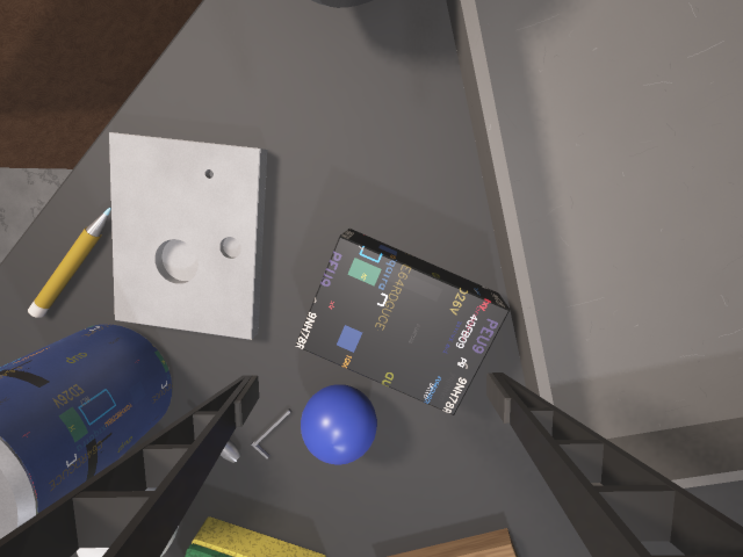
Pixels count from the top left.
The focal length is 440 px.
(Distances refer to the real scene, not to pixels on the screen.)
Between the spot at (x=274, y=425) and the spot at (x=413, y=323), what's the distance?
~120 millimeters
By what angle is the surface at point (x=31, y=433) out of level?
~90°
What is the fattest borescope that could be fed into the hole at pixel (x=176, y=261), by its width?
~26 millimeters
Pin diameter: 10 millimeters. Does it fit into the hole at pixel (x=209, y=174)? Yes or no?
no
